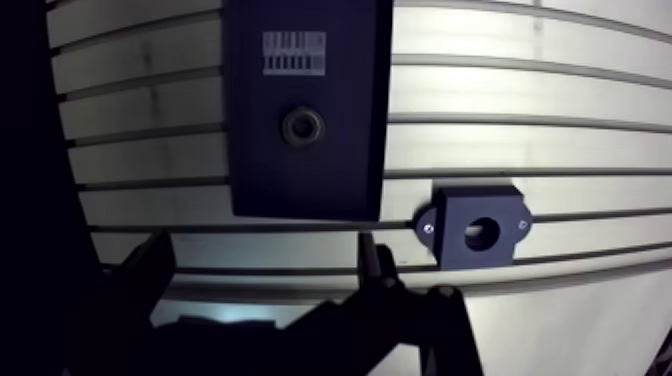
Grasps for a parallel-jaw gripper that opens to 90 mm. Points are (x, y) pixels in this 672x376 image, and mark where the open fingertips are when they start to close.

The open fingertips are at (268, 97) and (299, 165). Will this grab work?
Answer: No

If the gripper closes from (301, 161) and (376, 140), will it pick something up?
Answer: No

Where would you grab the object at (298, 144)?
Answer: [[264, 144], [343, 107]]

